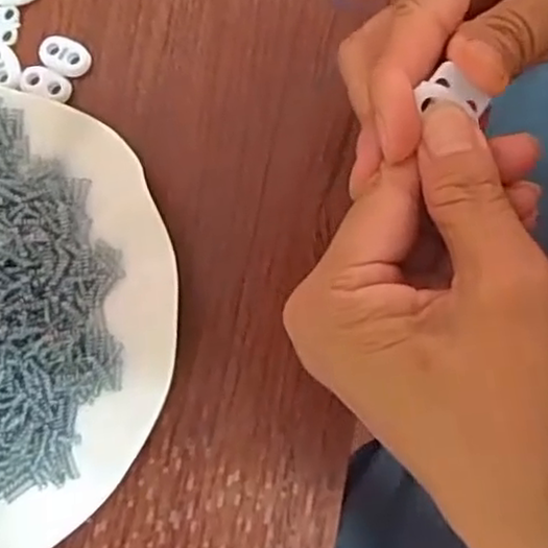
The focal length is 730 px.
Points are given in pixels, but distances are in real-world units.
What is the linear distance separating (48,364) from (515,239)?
186 millimetres

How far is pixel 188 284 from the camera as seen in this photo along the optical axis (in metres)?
0.301

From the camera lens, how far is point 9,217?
11.31 inches

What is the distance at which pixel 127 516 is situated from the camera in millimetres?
299

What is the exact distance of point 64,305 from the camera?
289 millimetres

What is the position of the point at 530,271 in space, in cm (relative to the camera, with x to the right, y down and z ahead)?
(6.1, -0.1, 17.1)

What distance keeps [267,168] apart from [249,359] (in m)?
0.079

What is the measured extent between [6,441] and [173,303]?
79mm

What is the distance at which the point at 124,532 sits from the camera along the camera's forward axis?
29.9 cm

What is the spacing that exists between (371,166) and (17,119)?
0.157 m

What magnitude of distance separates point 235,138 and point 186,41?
4.9 centimetres

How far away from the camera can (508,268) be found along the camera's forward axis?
0.172 metres

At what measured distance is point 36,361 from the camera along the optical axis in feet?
0.939

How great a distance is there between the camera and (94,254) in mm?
289

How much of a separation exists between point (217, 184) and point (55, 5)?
110mm

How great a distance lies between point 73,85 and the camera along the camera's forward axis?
309 mm

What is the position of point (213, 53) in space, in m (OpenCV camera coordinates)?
(-0.026, -0.097, 0.308)

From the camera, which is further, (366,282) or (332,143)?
(332,143)

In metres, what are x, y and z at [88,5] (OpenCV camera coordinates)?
(-0.083, -0.121, 0.314)

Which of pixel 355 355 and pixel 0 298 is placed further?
pixel 0 298

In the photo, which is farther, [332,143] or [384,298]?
[332,143]
